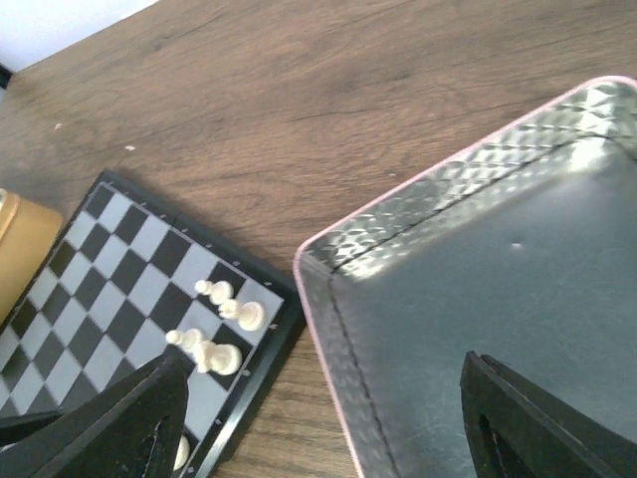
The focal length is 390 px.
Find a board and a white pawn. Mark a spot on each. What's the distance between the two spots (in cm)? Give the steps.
Board: pixel (94, 316), depth ≈ 31.1 cm
White pawn: pixel (251, 313), depth ≈ 23.5 cm
Difference in the image plane ≈ 14.1 cm
Depth difference = 31.1 - 23.5 = 7.6 cm
Straight-line distance = sqrt(difference in the image plane^2 + depth difference^2) = sqrt(14.1^2 + 7.6^2) = 16.0 cm
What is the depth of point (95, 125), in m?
0.462
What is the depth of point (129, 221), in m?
0.335
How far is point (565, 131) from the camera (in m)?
0.195
